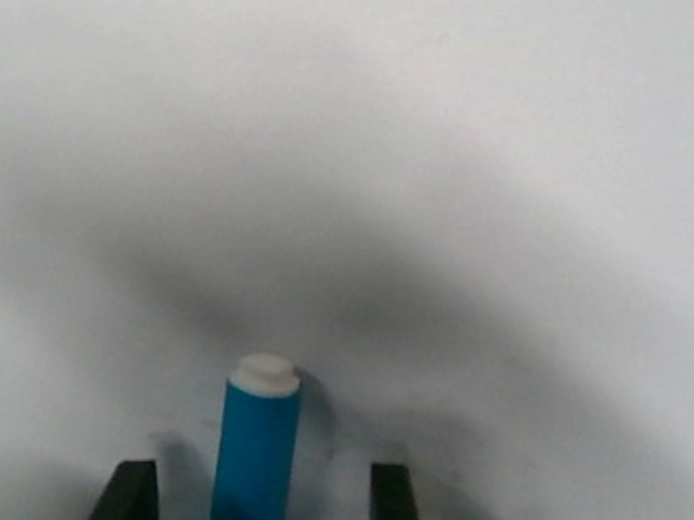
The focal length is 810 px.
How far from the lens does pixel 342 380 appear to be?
7.19 inches

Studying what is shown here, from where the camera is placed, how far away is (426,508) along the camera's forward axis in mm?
187

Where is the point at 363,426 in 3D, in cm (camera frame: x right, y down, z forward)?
(0.4, 3.7, 18.4)

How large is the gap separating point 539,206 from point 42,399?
0.12 meters

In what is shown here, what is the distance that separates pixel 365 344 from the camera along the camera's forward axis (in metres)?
0.18

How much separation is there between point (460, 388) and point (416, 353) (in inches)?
0.50

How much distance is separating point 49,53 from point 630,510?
164 millimetres

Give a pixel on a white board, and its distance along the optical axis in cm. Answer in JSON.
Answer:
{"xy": [317, 26], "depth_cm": 17.2}

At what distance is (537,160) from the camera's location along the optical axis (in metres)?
0.18

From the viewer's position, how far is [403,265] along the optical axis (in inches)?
7.06

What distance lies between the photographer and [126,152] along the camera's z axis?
0.577 feet

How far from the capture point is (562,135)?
17.5 centimetres

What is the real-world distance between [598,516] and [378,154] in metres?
0.10

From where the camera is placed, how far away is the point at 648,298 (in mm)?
180

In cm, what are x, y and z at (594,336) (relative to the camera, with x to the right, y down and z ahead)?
(5.4, 1.7, 18.1)
